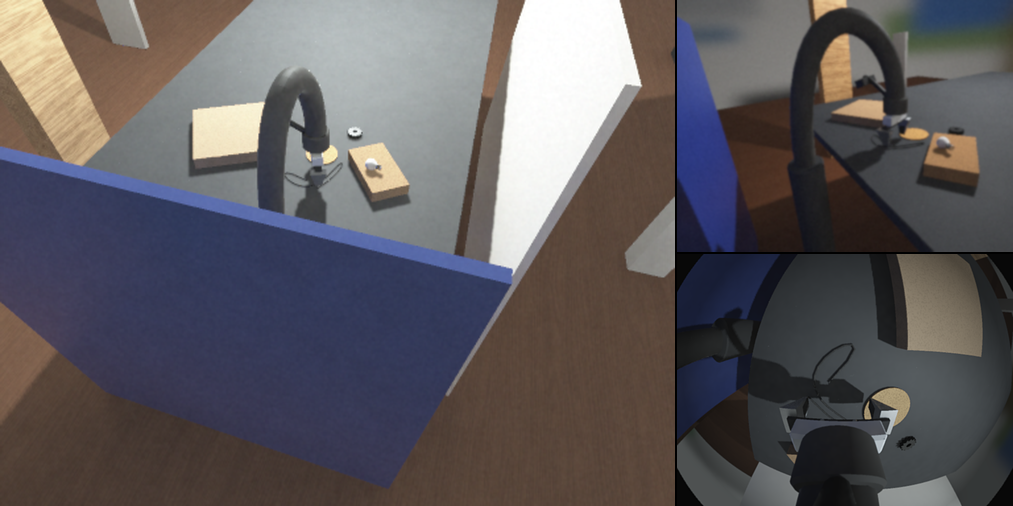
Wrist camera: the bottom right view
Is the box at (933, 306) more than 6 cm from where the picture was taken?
Yes.
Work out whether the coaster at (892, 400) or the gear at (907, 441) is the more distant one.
The gear.
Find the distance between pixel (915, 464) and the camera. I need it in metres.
0.290 m.
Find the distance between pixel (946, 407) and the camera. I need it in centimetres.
20.6 cm.
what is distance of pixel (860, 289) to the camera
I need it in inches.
5.1 in.
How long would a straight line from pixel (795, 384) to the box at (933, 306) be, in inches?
9.4 in.
